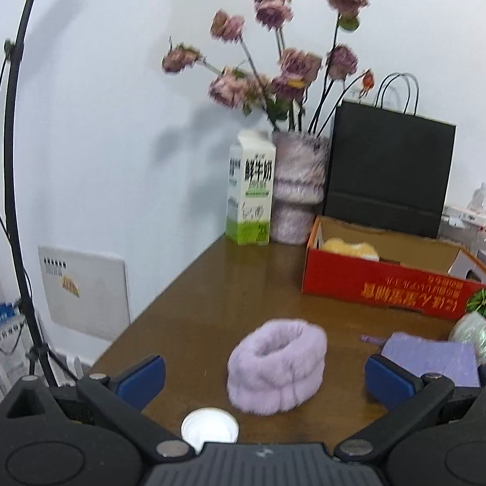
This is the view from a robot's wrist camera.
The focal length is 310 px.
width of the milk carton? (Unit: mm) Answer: 88
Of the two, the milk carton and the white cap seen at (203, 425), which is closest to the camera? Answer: white cap
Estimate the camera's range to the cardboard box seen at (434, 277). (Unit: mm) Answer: 400
